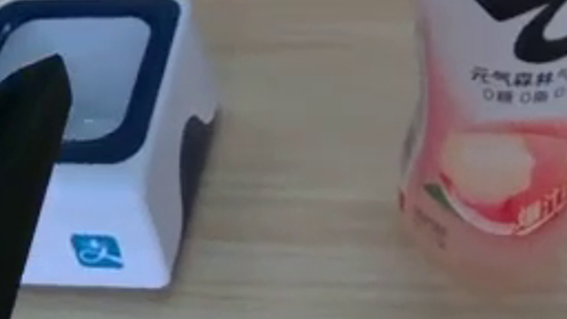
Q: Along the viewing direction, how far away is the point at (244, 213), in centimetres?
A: Approx. 31.0 cm
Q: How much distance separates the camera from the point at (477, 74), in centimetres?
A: Approx. 20.1 cm
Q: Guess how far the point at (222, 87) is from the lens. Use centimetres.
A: Approx. 36.8 cm
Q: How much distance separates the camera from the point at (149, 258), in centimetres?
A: Approx. 26.6 cm
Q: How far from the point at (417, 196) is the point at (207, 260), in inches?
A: Approx. 3.7 in
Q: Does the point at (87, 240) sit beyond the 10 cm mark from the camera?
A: Yes
